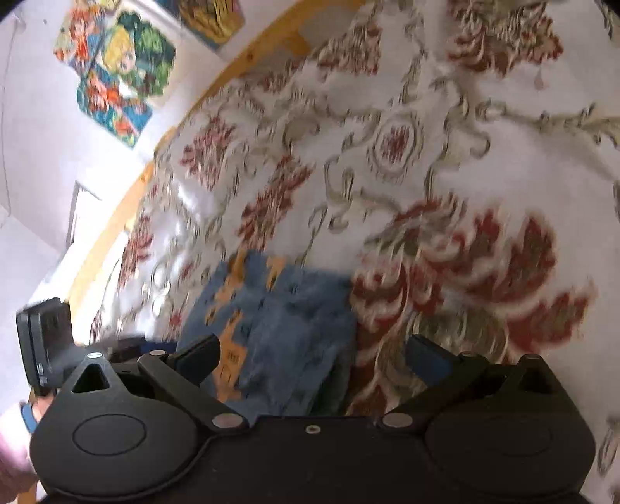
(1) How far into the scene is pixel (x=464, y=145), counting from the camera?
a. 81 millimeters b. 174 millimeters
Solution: b
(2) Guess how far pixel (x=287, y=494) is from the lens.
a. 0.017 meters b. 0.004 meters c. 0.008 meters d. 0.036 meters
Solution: d
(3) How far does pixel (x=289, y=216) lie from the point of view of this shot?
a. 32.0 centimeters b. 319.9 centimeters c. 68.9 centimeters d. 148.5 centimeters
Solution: a
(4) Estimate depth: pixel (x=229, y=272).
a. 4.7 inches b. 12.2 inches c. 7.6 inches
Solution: b
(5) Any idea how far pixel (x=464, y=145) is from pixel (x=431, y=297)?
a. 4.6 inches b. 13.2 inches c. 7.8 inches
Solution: a
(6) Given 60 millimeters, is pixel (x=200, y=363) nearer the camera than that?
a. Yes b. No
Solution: b
